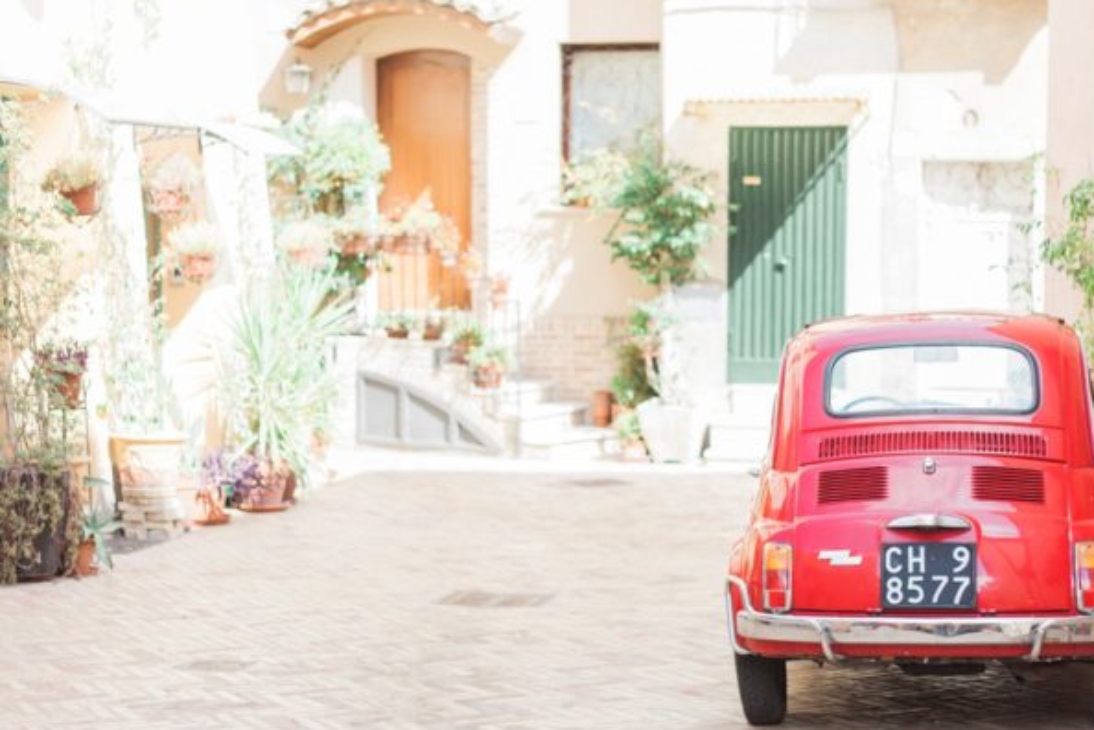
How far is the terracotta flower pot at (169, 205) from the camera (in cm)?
1402.3
